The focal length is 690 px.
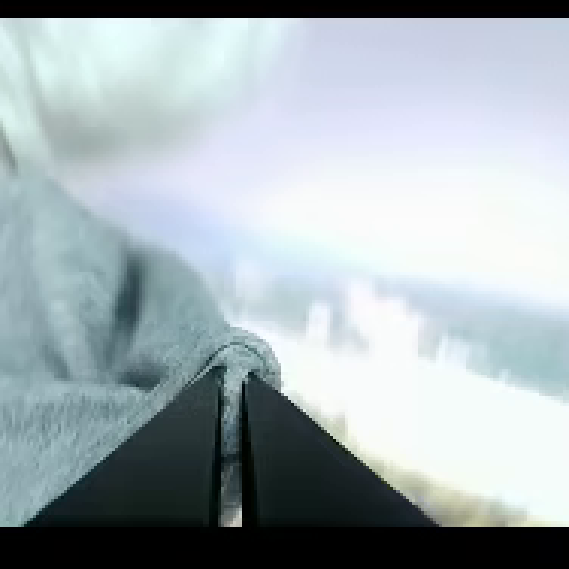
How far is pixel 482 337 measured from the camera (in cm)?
54.6

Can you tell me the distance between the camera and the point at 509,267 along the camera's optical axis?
575 mm

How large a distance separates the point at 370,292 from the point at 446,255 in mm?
70

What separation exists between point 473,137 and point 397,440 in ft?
0.951

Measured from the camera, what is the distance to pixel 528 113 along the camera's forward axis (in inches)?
25.17

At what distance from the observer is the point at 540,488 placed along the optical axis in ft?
1.577

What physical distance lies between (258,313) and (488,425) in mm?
196

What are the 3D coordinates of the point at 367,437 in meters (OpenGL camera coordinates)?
(0.061, -0.112, -0.510)

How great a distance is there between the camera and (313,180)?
64.4 cm

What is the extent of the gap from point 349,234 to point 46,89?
34.8 centimetres

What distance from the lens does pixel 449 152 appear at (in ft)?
2.090

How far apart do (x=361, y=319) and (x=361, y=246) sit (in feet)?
0.232

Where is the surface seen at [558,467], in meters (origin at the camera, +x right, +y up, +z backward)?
(0.186, -0.126, -0.488)

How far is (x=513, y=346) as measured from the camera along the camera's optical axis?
1.772ft

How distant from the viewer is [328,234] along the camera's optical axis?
611mm

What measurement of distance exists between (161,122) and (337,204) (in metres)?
0.207

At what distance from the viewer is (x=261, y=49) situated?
0.719m

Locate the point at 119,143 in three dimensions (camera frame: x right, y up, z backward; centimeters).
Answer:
(-16.6, 14.2, -69.2)
